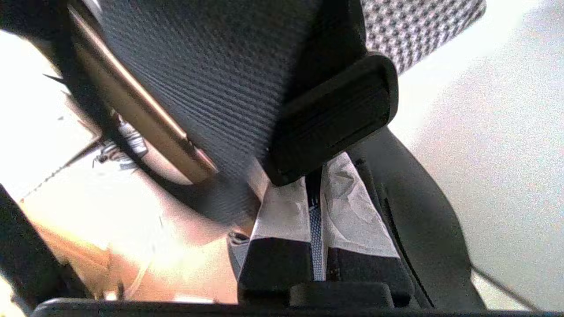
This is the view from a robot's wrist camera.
[request] Range to the spot at pixel <523, 278> in cm? A rough figure will do.
[reply] Looks like 25 cm.
[request] Compute the norm of the vector from the spot at pixel <525, 262> to the spot at pixel <486, 271>. Report lengths in cm. A rough figure will do.
[reply] Looks like 3 cm.
[request] From this vantage point, how far off is the spot at pixel <525, 262> in cm? A rough figure will do.
[reply] It's 26 cm away.
[request] i need the depth for the spot at pixel <534, 297>
Report lengths in cm. A rough figure will do.
[reply] 24 cm, roughly.
[request] The spot at pixel <535, 296> — depth in cm? A rough figure will do.
[reply] It's roughly 24 cm from the lens.
[request] What's the camera depth reading for the spot at pixel <535, 284> in cm? A rough figure will do.
[reply] Its depth is about 25 cm.
